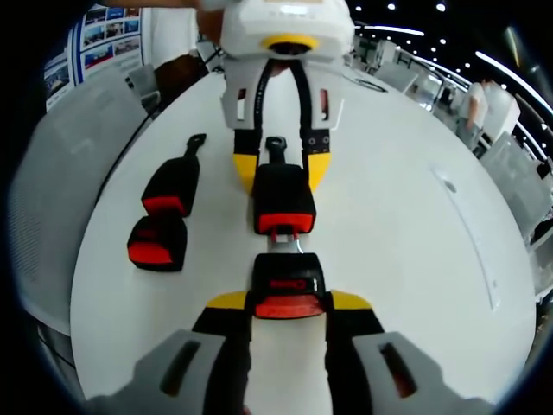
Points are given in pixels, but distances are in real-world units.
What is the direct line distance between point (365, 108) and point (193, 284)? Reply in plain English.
Straight-line distance, point (365, 108) to point (193, 284): 0.532 m.
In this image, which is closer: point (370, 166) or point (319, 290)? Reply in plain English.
Measured from the camera, the closer of point (370, 166) and point (319, 290) is point (319, 290).
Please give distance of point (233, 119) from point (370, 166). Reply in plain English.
A string stretched from point (233, 119) to point (370, 166) would measure 0.200 m.
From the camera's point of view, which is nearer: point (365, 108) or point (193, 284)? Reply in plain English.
Checking point (365, 108) against point (193, 284), the one with less depth is point (193, 284).
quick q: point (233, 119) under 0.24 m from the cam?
Yes
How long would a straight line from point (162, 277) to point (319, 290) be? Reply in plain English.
Going straight from point (162, 277) to point (319, 290) covers 0.130 m.
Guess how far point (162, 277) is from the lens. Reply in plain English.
The depth of point (162, 277) is 0.128 m.
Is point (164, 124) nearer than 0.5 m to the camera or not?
Yes
